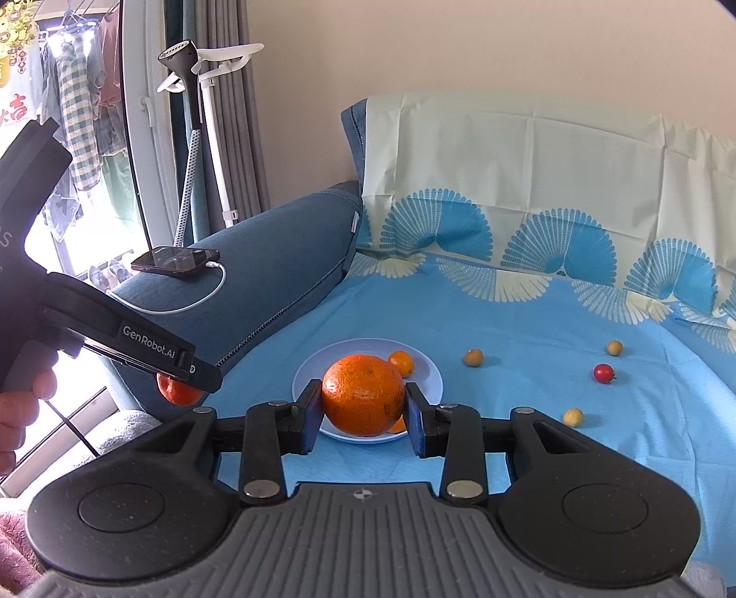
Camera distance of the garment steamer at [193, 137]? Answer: 73.5 centimeters
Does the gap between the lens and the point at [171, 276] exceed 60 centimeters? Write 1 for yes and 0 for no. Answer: 0
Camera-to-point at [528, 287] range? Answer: 64.7 centimeters
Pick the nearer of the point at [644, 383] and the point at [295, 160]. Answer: the point at [644, 383]
